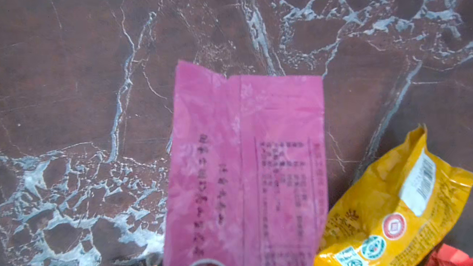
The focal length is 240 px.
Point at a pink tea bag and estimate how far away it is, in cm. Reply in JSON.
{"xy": [241, 180], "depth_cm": 7.2}
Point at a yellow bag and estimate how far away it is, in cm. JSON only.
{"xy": [393, 217], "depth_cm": 14.2}
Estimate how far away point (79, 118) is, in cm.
17.9
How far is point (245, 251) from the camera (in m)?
0.069
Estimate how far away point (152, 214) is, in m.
0.181
